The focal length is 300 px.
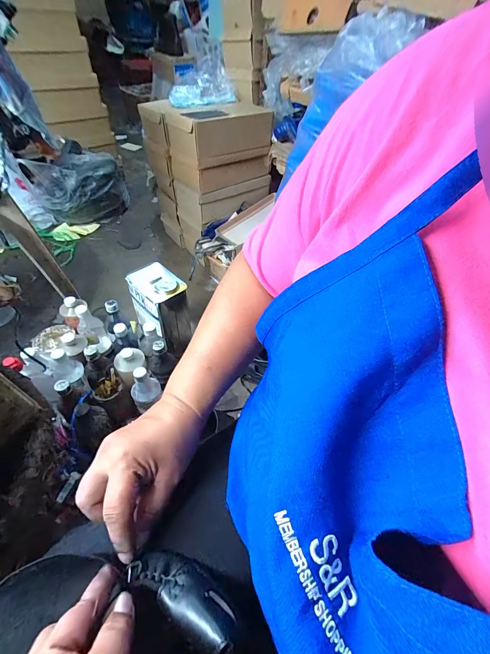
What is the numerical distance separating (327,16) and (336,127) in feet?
2.633

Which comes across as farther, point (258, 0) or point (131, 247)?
point (131, 247)

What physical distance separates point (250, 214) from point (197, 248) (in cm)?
24.4

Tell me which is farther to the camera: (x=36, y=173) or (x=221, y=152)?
(x=36, y=173)

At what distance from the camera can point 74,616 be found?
19.0cm

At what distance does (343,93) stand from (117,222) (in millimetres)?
1146

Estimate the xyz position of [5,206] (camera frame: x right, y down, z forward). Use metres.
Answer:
(-0.595, -0.299, 0.746)

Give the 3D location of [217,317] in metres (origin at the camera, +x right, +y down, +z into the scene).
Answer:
(-0.030, -0.010, 0.328)

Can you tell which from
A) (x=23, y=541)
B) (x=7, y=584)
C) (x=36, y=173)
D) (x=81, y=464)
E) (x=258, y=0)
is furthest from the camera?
(x=36, y=173)

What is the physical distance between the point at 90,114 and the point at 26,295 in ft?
3.081

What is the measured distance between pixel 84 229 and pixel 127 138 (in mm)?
1168

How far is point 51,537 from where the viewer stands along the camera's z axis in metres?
0.579

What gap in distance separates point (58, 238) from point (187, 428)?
1.343 metres

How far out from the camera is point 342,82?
611mm

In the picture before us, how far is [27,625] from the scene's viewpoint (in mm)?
215

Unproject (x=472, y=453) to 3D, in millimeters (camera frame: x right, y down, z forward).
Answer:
(101, 56, 133)

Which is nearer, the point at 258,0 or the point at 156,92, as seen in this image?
the point at 258,0

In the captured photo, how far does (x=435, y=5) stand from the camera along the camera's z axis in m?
0.596

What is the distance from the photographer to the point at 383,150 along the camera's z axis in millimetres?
173

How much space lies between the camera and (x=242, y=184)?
1085 millimetres

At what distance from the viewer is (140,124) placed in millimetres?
2232

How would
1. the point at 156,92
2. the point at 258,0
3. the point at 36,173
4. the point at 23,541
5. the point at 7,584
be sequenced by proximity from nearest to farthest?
1. the point at 7,584
2. the point at 23,541
3. the point at 258,0
4. the point at 36,173
5. the point at 156,92

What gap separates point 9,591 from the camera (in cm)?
21.7
